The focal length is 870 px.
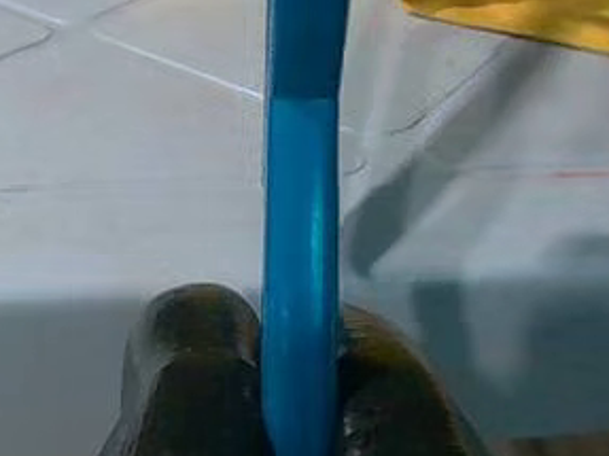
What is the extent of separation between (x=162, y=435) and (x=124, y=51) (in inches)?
7.76

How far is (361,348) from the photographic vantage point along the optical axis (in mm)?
79

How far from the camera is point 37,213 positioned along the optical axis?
6.52 inches

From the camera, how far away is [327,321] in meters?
0.073

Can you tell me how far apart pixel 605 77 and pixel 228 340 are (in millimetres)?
177

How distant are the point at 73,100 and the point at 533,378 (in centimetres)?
13.1

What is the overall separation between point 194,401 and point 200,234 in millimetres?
94

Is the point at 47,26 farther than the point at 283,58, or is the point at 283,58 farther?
the point at 47,26

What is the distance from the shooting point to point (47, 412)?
148mm

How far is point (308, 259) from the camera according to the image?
0.075 metres

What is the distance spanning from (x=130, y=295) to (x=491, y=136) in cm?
9.9

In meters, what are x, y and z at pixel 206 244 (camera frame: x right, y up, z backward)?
(-0.018, -0.003, -0.156)

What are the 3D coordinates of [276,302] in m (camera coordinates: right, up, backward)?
(-0.002, -0.006, -0.074)

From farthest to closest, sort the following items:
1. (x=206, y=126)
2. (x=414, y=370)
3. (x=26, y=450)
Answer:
1. (x=206, y=126)
2. (x=26, y=450)
3. (x=414, y=370)

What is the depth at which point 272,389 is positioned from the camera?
0.071m

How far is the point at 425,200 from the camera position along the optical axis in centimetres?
17.6

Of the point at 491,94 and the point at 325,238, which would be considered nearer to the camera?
the point at 325,238

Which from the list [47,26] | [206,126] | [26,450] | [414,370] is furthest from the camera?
[47,26]

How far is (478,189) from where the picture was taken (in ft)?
0.593

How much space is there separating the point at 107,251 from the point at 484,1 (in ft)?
0.525

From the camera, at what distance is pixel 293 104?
8.1 cm

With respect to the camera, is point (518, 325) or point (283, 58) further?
point (518, 325)

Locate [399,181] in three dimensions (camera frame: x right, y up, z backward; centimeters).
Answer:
(1.9, 0.9, -18.4)
